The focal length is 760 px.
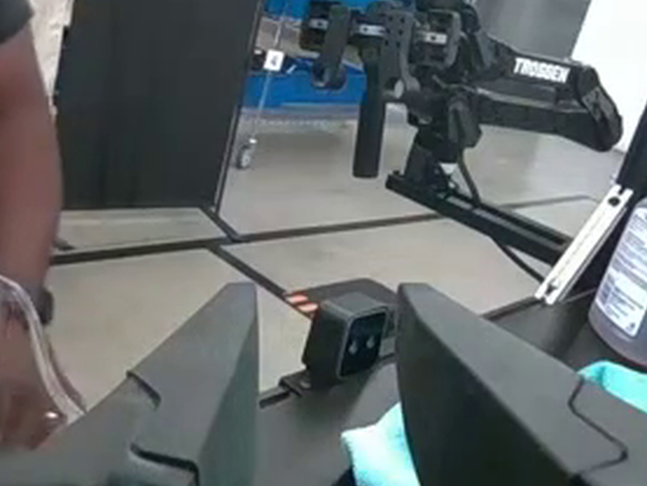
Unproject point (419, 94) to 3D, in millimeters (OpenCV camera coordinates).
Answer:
(115, -183, 929)

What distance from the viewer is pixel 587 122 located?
3.320 ft

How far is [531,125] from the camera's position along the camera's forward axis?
38.52 inches

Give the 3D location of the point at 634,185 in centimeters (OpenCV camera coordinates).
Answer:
(30.8, -5.9, 78.0)

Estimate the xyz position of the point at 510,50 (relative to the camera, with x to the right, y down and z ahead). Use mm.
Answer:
(222, -232, 911)

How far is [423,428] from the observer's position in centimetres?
9.5

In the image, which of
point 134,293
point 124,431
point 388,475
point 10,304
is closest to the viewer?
point 124,431

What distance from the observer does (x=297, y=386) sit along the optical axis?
0.467 meters

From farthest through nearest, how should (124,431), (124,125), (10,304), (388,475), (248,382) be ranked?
(124,125), (388,475), (10,304), (248,382), (124,431)

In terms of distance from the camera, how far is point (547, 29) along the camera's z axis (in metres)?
4.834

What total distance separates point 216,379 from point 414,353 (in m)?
0.031

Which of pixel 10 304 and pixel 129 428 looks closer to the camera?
pixel 129 428

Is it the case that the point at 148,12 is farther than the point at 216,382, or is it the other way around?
the point at 148,12

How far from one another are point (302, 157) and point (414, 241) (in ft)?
3.820

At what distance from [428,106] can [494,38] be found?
10.9cm

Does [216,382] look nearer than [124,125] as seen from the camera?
Yes

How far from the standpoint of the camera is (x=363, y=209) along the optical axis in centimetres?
382.4

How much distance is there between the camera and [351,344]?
47.5cm

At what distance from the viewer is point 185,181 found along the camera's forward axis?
10.014 ft

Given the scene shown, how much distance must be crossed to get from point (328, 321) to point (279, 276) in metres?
2.310

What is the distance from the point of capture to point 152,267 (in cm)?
256.5

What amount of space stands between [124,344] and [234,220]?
3.975 ft
